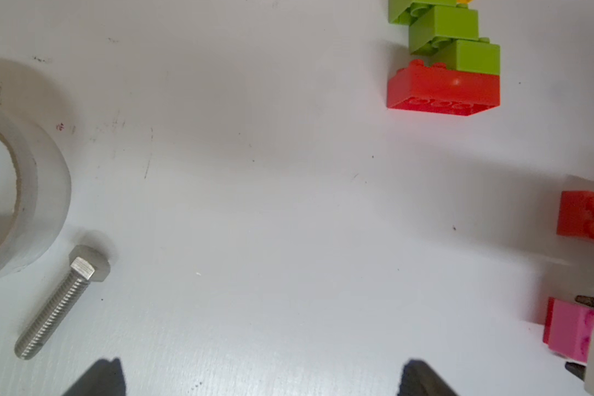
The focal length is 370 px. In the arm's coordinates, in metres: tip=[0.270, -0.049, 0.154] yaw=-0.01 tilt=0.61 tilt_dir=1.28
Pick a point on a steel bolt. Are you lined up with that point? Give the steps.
Steel bolt: at (89, 266)
Spot straight below the gripper: (218, 281)
Error right in the image ≈ -0.074 m
Error up in the image ≈ 0.012 m
Image right, in the arm's axes = (cos(yaw), sin(yaw)) = (cos(-0.01), sin(-0.01)) = (1.000, -0.010)
Image up, in the arm's axes = (-sin(yaw), cos(yaw)) = (0.010, 1.000)
Move = error right × image right + error up × image up = -0.074 × (1.000, -0.010) + 0.012 × (0.010, 1.000) = (-0.074, 0.013) m
Target = tip + move = (0.270, -0.049) + (-0.074, 0.013) = (0.196, -0.036) m
Distance to move = √((-0.074)² + 0.013²) = 0.075 m
Lined up (within 0.02 m)? 0.075 ≥ 0.02, so no
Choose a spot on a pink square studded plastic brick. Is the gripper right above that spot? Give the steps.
Pink square studded plastic brick: at (571, 321)
Spot straight below the gripper: (218, 281)
Error right in the image ≈ 0.235 m
Error up in the image ≈ -0.028 m
Image right, in the arm's axes = (cos(yaw), sin(yaw)) = (cos(-0.01), sin(-0.01)) = (1.000, -0.010)
Image up, in the arm's axes = (-sin(yaw), cos(yaw)) = (0.010, 1.000)
Move = error right × image right + error up × image up = 0.235 × (1.000, -0.010) + (-0.028) × (0.010, 1.000) = (0.235, -0.030) m
Target = tip + move = (0.270, -0.049) + (0.235, -0.030) = (0.505, -0.079) m
Distance to move = √(0.235² + (-0.030)²) = 0.237 m
Lined up (within 0.02 m)? 0.237 ≥ 0.02, so no
